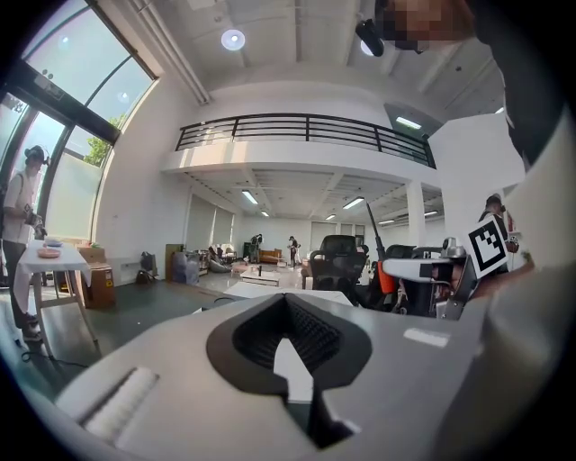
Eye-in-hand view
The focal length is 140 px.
what depth is pixel column 331, row 120 at
Round it.
Somewhere near 2.5 m.
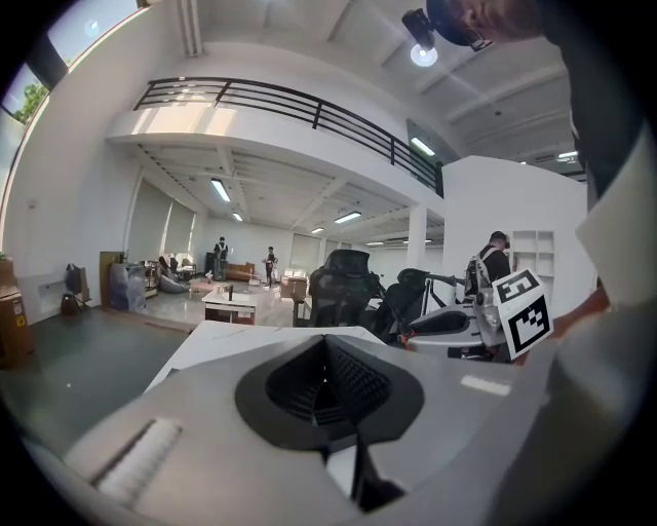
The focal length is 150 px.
what depth is pixel column 430, row 200 at
Round it.
Somewhere near 2.8 m.
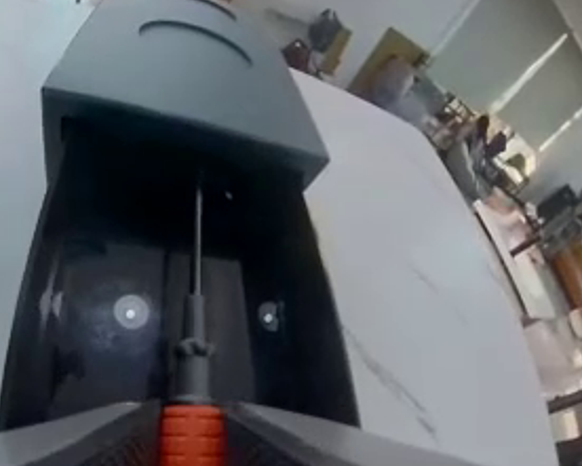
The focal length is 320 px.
what depth is pixel column 464, row 66 at
Round it.
Somewhere near 3.7 m.
